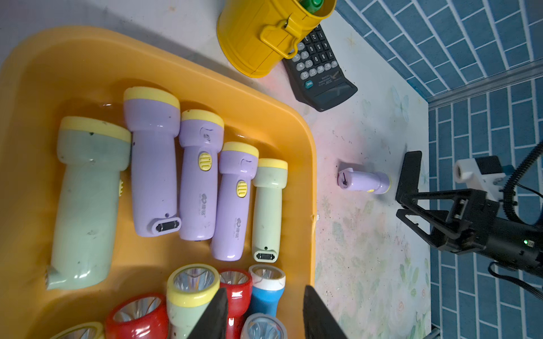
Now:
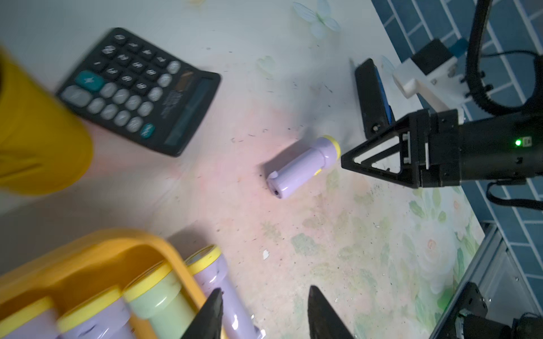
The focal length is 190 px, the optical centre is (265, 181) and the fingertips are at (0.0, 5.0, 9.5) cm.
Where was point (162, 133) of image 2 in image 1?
[315, 92]
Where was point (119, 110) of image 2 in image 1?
[301, 61]
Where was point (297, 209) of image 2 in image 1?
[344, 206]
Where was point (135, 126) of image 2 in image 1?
[305, 76]
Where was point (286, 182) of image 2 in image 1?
[355, 180]
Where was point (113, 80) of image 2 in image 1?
[304, 43]
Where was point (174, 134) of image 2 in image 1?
[320, 97]
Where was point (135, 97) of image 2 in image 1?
[310, 61]
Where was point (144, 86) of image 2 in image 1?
[317, 60]
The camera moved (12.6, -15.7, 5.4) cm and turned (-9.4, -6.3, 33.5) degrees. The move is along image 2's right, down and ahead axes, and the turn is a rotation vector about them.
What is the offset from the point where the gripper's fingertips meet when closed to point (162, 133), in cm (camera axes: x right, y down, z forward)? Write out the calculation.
In image 1: (315, 92)
Lens distortion: small
Corrected for the turn = (315, 92) rotated by (9.4, 6.3, -33.5) degrees = (268, 28)
Parallax in x = 268 - 162 = 106 px
Pixels from centre = 268 - 265 = 3 px
Depth = (focal length · move right - pixels from centre · move ahead) / parallax = (190 · 12.6 - 3 · 5.4) / 106 = (2394 - 16.2) / 106 = 2377.8 / 106 = 22.4 cm
Right of the camera ≈ -12.1 cm
Down from the camera ≈ -5.3 cm
Offset = (right, down, depth) - fingertips = (-12.1, -5.3, 22.4) - (0.0, 5.0, 9.5) = (-12.1, -10.3, 12.9) cm
If I closed now, would that point be between the fingertips? no
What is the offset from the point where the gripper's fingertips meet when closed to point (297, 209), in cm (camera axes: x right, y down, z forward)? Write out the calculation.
In image 1: (344, 206)
Lens distortion: small
Corrected for the turn = (344, 206) rotated by (9.4, 6.3, -33.5) degrees = (361, 120)
Parallax in y = 120 - 209 = -89 px
Pixels from centre = 120 - 181 = -61 px
Depth = (focal length · move down - pixels from centre · move ahead) / parallax = (190 · (-15.7) - (-61) · 5.4) / (-89) = (-2983 - (-329.4)) / (-89) = -2653.6 / (-89) = 29.8 cm
Right of the camera ≈ 4.9 cm
Down from the camera ≈ 4.2 cm
Offset = (right, down, depth) - fingertips = (4.9, 4.2, 29.8) - (0.0, 5.0, 9.5) = (4.9, -0.8, 20.3) cm
If I closed now, would that point be between the fingertips? no
